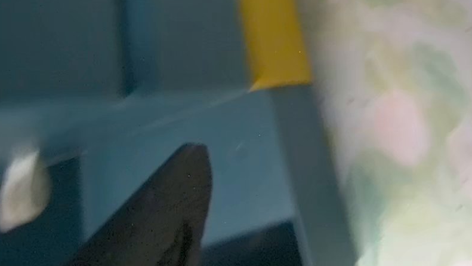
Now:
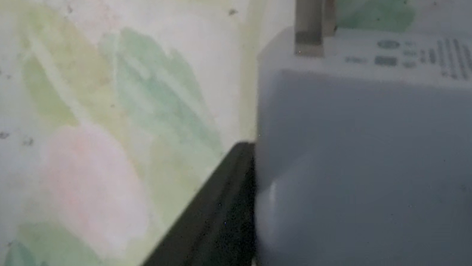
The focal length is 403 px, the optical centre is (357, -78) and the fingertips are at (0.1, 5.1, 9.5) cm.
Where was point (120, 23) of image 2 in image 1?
[413, 39]
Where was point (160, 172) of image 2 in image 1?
[435, 114]
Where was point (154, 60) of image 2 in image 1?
[431, 55]
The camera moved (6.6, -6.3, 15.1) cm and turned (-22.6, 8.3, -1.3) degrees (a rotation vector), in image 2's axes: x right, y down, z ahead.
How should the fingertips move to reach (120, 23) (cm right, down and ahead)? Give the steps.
Match in image 1: (413, 39)
Lens distortion: small
With the camera's turn undone = (413, 39) rotated by (22.6, -8.3, 1.3) degrees = (352, -123)
Disparity in x = 352 - 120 = 232 px
Pixels from centre = 352 - 357 = -5 px
Depth = (focal length * move right - pixels from centre * move ahead) / disparity = (403 * 6.6 - (-5) * 15.1) / 232 = (2659.8 - (-75.5)) / 232 = 2735.3 / 232 = 11.8 cm
Right of the camera ~ -7.0 cm
Down from the camera ~ 2.7 cm
From the fingertips = (right, down, depth) - fingertips = (-7.0, 2.7, 11.8) - (0.1, 5.1, 9.5) = (-7.1, -2.4, 2.3) cm
Would the fingertips close on that exact spot? no
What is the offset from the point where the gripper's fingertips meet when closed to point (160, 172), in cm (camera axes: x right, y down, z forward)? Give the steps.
Match in image 1: (435, 114)
Lens distortion: small
With the camera's turn undone = (435, 114) rotated by (22.6, -8.3, 1.3) degrees = (368, -59)
Disparity in y = -59 - 172 = -231 px
Pixels from centre = -59 - (-78) = 19 px
Depth = (focal length * move down - pixels from centre * move ahead) / disparity = (403 * (-6.3) - 19 * 15.1) / (-231) = (-2538.9 - 286.9) / (-231) = -2825.8 / (-231) = 12.2 cm
Right of the camera ~ -6.1 cm
Down from the camera ~ 7.0 cm
From the fingertips = (right, down, depth) - fingertips = (-6.1, 7.0, 12.2) - (0.1, 5.1, 9.5) = (-6.2, 1.9, 2.7) cm
Would the fingertips close on that exact spot? no
